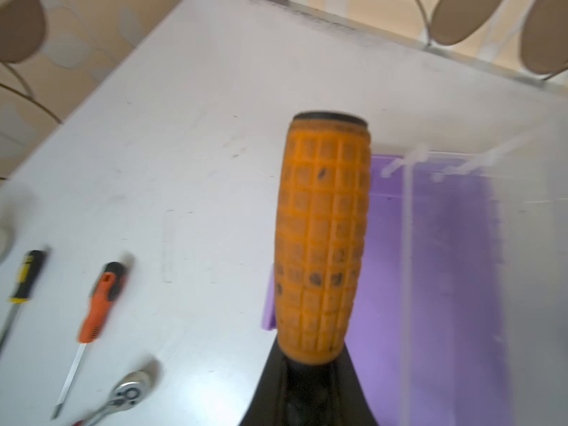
1. Find the distance between the surface at x=41, y=249 and the camera. Reply in plain English.
Its depth is about 36.6 cm.
2. How far away from the viewer does the surface at x=143, y=345 sit? Reply in plain English.
The depth is 29.0 cm.
3. Nearer to camera: the surface at x=152, y=29, or the surface at x=376, y=55? Reply in plain English.
the surface at x=376, y=55
4. distance from camera to the surface at x=523, y=290? Reply in plain English.
That's 21.6 cm.
5. Taking 20 cm as the threshold, is the surface at x=199, y=280 beyond it from the camera? Return a boolean.
True
6. Guess how far the surface at x=66, y=340 is from the lens. Reply in plain English.
The surface at x=66, y=340 sits about 31.4 cm away.
